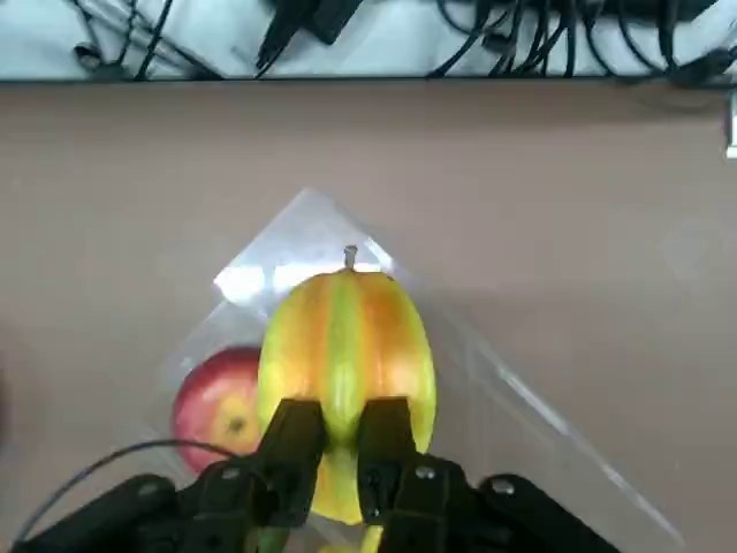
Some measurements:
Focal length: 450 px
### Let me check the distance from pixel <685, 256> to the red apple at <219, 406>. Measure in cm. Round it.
41 cm

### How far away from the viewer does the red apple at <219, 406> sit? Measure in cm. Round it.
23 cm

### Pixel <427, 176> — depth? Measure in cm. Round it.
39 cm

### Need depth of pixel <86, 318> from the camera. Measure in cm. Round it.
38 cm

